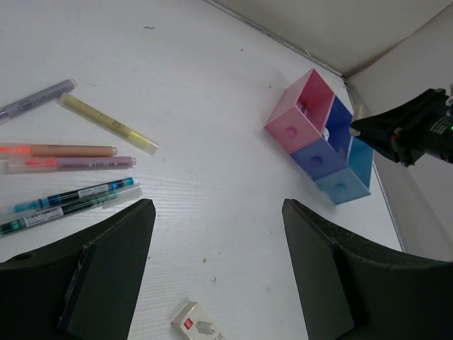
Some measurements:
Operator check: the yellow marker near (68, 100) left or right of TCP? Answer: Confirmed: left.
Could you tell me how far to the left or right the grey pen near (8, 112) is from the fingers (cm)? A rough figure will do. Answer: Roughly 20 centimetres left for the grey pen near (8, 112).
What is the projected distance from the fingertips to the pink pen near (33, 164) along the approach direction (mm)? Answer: About 88 millimetres.
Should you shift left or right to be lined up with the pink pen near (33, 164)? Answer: Left for the pink pen near (33, 164).
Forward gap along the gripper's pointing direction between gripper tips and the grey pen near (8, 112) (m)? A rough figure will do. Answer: 0.13 metres.
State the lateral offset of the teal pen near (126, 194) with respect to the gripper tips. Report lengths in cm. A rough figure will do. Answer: For the teal pen near (126, 194): 11 centimetres left.
